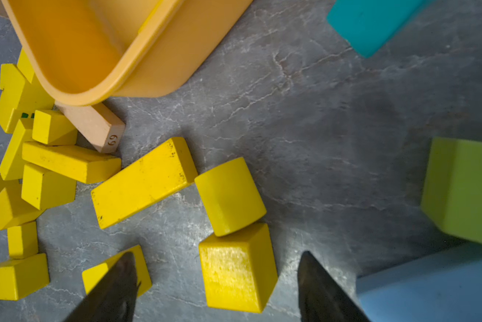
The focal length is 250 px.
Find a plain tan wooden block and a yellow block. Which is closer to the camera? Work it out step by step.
Plain tan wooden block: pixel (98, 125), depth ~ 19.1 cm
Yellow block: pixel (162, 174), depth ~ 15.9 cm
Compare the depths: 15.9 < 19.1
Answer: yellow block
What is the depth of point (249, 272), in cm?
11.5
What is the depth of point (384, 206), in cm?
11.6
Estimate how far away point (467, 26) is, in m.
0.10
